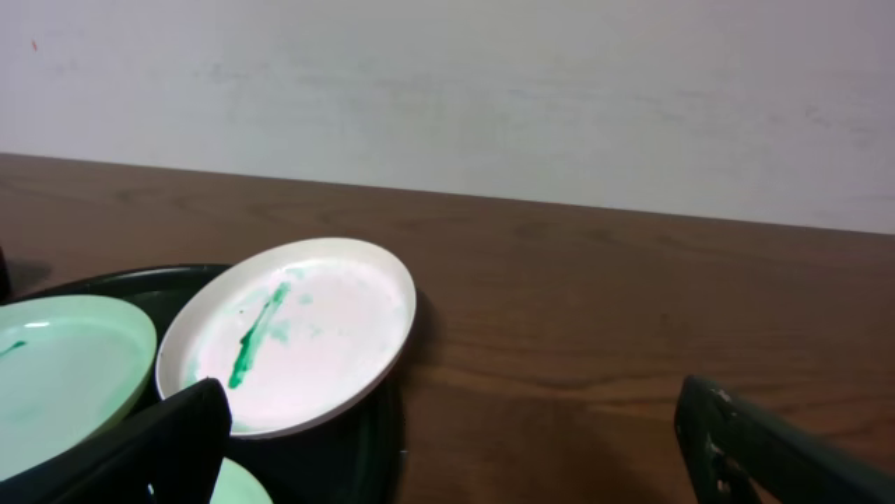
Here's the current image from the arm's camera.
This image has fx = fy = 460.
What forward advance puts the fingertips level with the white round plate seen at (290, 329)?
=> Around 8.5 in forward.
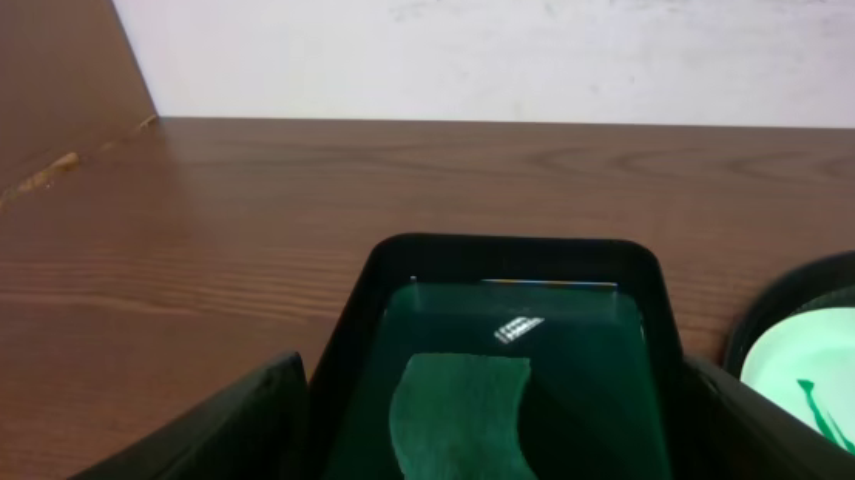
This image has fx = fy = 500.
What forward advance puts the fingertips level with the green sponge seen at (460, 389)?
=> Around 5.5 in forward.
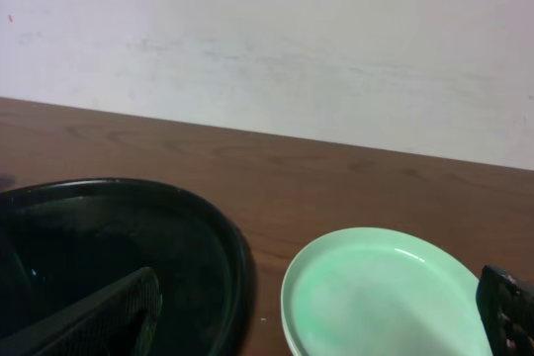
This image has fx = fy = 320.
What forward advance puts the fingertips level with the plate seen at (378, 296)?
=> Around 6.1 in forward.
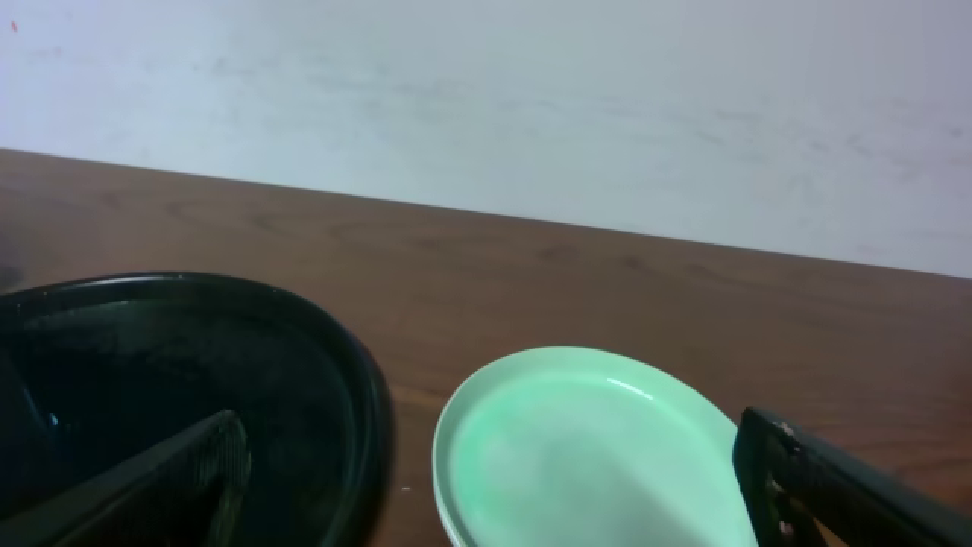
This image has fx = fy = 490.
What forward advance puts the fingertips level with the plate seen at (582, 450)?
=> Around 6.2 in forward.
